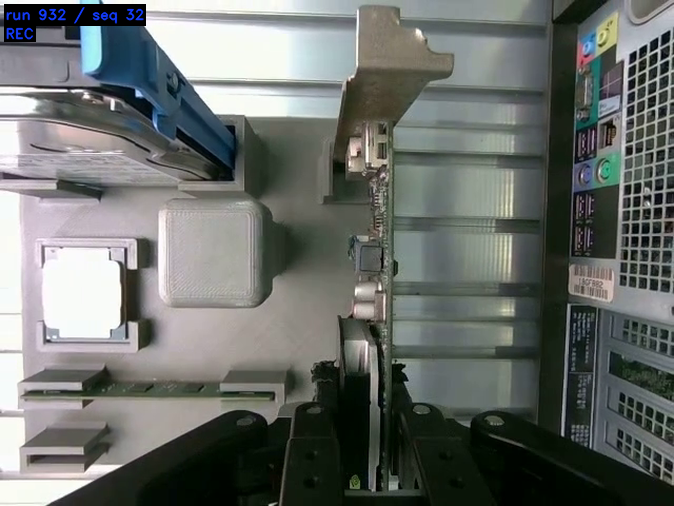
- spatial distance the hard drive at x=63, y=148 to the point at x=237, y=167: 81 mm
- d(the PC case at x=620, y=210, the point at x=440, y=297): 105 mm
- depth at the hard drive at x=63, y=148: 137 mm
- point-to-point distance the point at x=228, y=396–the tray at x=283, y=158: 139 mm
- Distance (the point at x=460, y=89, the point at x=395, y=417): 207 mm
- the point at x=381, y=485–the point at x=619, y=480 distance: 66 mm
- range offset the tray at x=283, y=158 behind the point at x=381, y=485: 122 mm
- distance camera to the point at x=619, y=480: 78 mm
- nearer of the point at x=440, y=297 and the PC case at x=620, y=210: The PC case at x=620, y=210
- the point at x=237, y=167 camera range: 205 mm
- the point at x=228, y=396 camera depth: 225 mm
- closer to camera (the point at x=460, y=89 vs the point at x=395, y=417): The point at x=395, y=417
